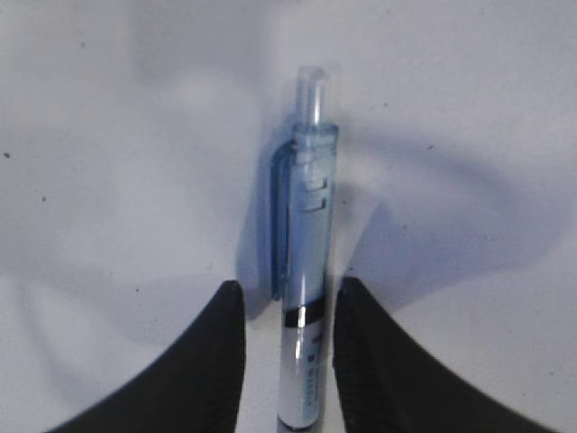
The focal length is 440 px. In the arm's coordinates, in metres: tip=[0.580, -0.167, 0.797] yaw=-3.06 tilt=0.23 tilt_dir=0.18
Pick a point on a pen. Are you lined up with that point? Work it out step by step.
Pen: pixel (303, 162)
Going straight down, the gripper lands at: (285, 292)
Error right in the picture: about 0.004 m
Error up in the picture: about 0.039 m
Picture right, in the arm's axes = (cos(yaw), sin(yaw)) = (cos(-3.06), sin(-3.06)) = (-0.997, -0.082)
Picture up, in the arm's axes = (-sin(yaw), cos(yaw)) = (0.082, -0.997)
Move = error right * picture right + error up * picture up = 0.004 * (-0.997, -0.082) + 0.039 * (0.082, -0.997) = (-0.001, -0.039) m
New position = tip + move = (0.580, -0.167) + (-0.001, -0.039) = (0.579, -0.206) m
Length of the move = sqrt((-0.001)^2 + (-0.039)^2) = 0.039 m
Lined up (within 0.02 m)? 0.039 >= 0.02, so no
